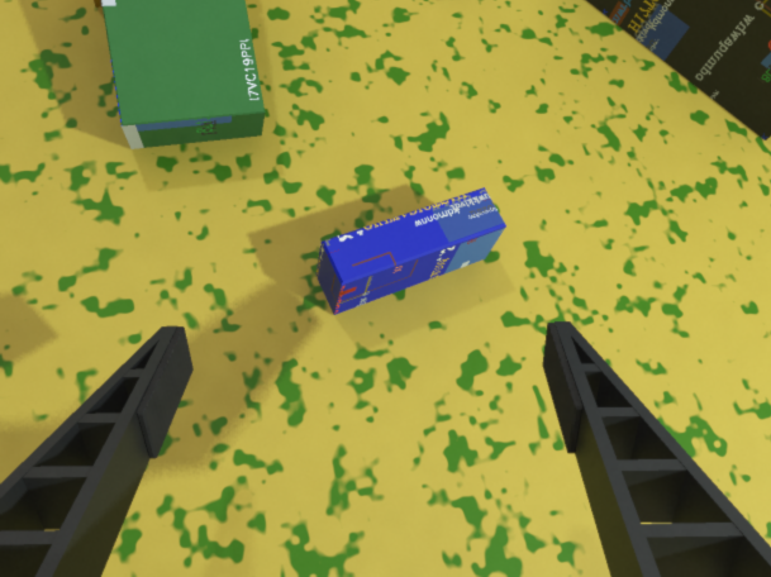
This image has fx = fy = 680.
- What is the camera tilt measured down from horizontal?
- 65°
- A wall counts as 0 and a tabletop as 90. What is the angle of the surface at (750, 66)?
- 0°
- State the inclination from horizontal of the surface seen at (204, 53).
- 18°
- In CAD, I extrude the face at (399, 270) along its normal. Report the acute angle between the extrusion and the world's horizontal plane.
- 1°
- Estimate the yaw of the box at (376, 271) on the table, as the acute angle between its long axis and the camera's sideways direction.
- 25°
